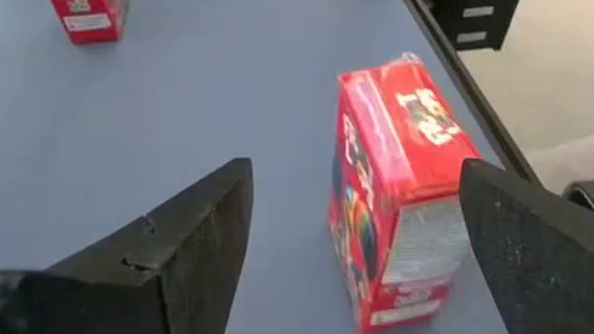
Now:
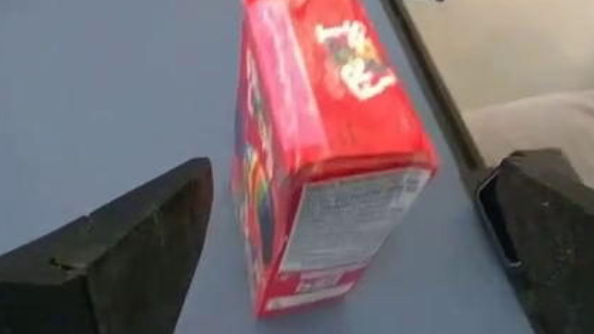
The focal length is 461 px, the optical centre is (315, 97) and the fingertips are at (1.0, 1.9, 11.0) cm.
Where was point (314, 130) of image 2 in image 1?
[404, 169]
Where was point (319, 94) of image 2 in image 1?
[405, 143]
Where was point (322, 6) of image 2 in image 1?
[399, 79]
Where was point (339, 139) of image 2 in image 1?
[423, 174]
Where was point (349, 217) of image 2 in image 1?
[435, 233]
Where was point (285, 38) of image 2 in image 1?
[376, 104]
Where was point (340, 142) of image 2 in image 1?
[424, 176]
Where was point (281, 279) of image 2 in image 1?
[383, 292]
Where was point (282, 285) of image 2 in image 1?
[384, 298]
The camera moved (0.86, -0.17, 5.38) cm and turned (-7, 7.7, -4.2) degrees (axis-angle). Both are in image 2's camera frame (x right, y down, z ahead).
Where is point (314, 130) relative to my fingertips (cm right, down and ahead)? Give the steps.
In image 1: (404, 169)
Lens distortion: small
With the camera's turn undone = (404, 169) rotated by (7, -7.7, 4.2) degrees = (337, 115)
Disparity in x = 337 - 314 = 23 px
Pixels from centre = 337 - 315 = 22 px
Depth = (focal length * move right - pixels from centre * move ahead) / disparity = (461 * 0.86 - 22 * 5.38) / 23 = (396.46 - 118.36) / 23 = 278.1 / 23 = 12.1 cm
Right of the camera = (x - centre x) * depth / focal length = (314 - 315) * 12.1 / 461 = 0.0 cm
Down from the camera = (y - centre y) * depth / focal length = (130 - 97) * 12.1 / 461 = 0.9 cm
From the fingertips = (right, down, depth) - fingertips = (0.0, 0.9, 12.1) - (1.0, 1.9, 11.0) = (-1.0, -1.0, 1.1) cm
Would the fingertips close on that exact spot? maybe
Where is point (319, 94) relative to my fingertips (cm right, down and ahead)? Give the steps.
In image 1: (405, 143)
Lens distortion: small
With the camera's turn undone = (405, 143) rotated by (7, -7.7, 4.2) degrees = (340, 90)
Disparity in x = 340 - 319 = 21 px
Pixels from centre = 340 - 315 = 25 px
Depth = (focal length * move right - pixels from centre * move ahead) / disparity = (461 * 0.86 - 25 * 5.38) / 21 = (396.46 - 134.5) / 21 = 261.96 / 21 = 12.5 cm
Right of the camera = (x - centre x) * depth / focal length = (319 - 315) * 12.5 / 461 = 0.1 cm
Down from the camera = (y - centre y) * depth / focal length = (94 - 97) * 12.5 / 461 = -0.1 cm
From the fingertips = (right, down, depth) - fingertips = (0.1, -0.1, 12.5) - (1.0, 1.9, 11.0) = (-0.9, -2.0, 1.5) cm
Would the fingertips close on that exact spot? no
